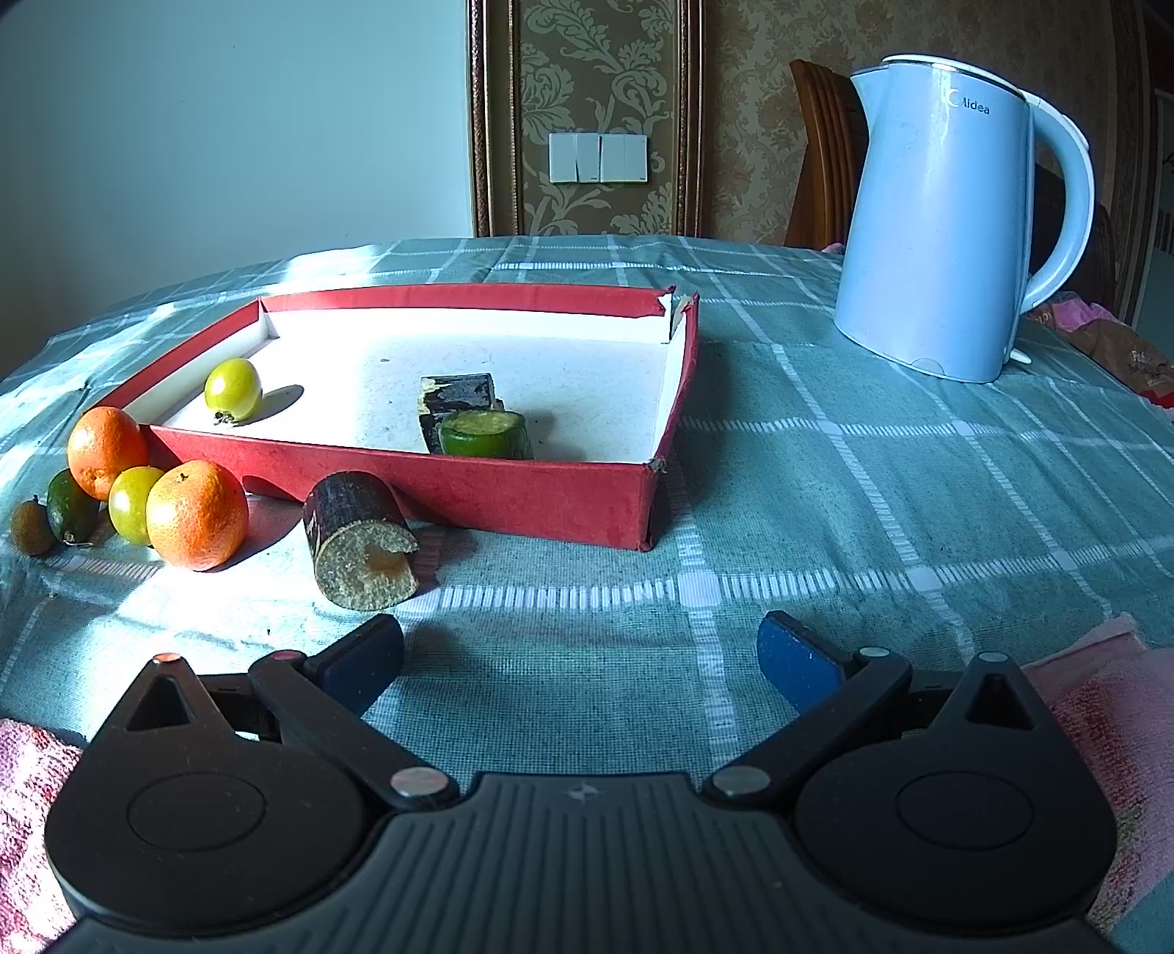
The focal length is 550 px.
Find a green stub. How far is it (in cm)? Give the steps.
Pixel: (486, 434)
Opposite edges: (439, 434), (527, 434)
Span in the image = 527 - 439 = 88 px
Actual span ≈ 3.1 cm
Distance = focal length × actual span / span in the image = 550 × 3.1 / 88 = 19.4 cm
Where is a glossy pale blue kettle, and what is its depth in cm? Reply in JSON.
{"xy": [947, 213], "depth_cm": 27.3}
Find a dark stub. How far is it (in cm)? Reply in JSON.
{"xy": [459, 391], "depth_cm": 21.1}
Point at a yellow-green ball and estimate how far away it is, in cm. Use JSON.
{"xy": [133, 503], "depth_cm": 16.9}
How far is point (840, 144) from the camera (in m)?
0.827
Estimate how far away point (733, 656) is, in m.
0.150
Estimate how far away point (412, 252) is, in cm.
57.8
